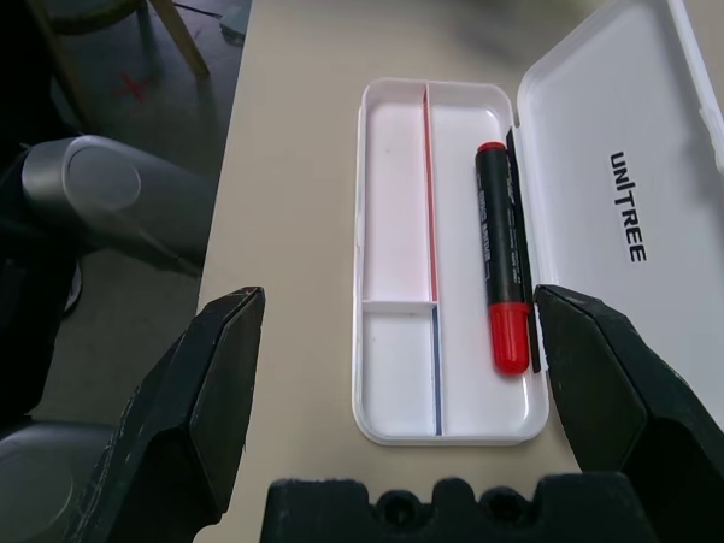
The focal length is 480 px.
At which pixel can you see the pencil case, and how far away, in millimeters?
(641, 242), 195 millimeters

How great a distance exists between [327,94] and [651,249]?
193 mm

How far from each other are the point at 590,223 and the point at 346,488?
0.197m

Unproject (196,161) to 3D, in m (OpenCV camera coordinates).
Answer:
(-0.401, -0.266, 1.146)

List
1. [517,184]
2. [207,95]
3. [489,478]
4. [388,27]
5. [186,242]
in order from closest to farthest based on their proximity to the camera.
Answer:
[489,478]
[517,184]
[388,27]
[186,242]
[207,95]

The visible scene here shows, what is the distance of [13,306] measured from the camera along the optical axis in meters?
0.339

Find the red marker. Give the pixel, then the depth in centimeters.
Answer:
(496, 271), 23.2 centimeters

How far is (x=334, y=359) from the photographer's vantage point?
0.223 metres

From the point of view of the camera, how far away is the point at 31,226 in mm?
362

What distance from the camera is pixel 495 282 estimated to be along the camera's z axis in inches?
9.10

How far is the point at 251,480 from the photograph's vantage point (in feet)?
0.655

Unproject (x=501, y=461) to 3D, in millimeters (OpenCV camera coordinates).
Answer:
(63, 86, 210)

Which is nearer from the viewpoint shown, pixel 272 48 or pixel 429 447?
pixel 429 447

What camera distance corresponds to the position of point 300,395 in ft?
0.706

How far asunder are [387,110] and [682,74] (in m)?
0.147

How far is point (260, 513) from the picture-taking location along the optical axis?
19.5cm

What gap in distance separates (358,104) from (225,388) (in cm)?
22.7

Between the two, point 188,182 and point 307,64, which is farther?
point 188,182

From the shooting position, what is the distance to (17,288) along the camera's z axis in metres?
0.344
